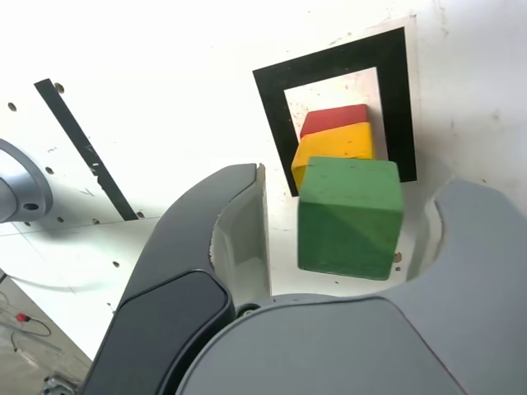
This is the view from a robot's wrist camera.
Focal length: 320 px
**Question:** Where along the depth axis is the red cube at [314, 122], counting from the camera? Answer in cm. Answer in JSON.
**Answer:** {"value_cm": 20.9}

